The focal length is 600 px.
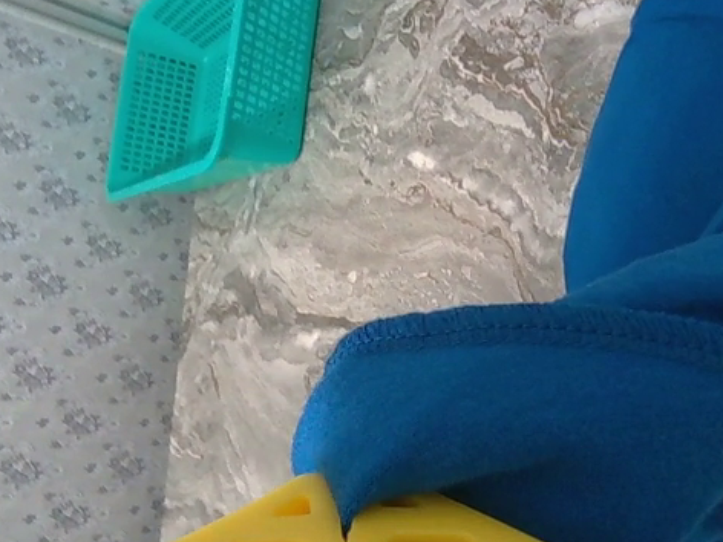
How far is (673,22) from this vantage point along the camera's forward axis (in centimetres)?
27.2

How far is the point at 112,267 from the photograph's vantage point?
2.596 ft

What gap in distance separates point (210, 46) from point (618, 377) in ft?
2.672

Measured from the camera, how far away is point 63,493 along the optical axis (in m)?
0.728

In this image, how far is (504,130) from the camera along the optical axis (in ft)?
1.322

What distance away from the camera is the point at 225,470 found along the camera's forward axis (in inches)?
24.85

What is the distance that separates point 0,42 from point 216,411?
533 millimetres

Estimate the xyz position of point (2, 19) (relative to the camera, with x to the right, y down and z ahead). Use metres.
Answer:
(-0.451, -0.317, 0.731)

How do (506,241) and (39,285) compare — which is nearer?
(506,241)

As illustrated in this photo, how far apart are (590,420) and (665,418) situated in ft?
0.041

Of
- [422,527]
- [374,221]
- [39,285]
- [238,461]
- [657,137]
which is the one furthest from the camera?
[39,285]

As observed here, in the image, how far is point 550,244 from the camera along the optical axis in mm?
362

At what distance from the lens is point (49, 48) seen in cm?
76.4

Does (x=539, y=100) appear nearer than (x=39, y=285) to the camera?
Yes

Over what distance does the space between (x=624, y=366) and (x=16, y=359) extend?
774 mm

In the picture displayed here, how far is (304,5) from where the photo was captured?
1.946 ft

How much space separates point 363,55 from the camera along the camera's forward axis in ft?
1.784

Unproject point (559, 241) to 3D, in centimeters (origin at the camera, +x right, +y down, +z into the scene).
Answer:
(11.7, -1.8, 35.8)

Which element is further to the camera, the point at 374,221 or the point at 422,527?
the point at 374,221

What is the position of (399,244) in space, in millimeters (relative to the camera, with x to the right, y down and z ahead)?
(29, -21, 468)

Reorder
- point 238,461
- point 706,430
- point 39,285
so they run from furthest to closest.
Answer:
1. point 39,285
2. point 238,461
3. point 706,430

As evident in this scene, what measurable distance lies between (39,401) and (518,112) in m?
0.653

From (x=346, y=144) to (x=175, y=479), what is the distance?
1.536 ft
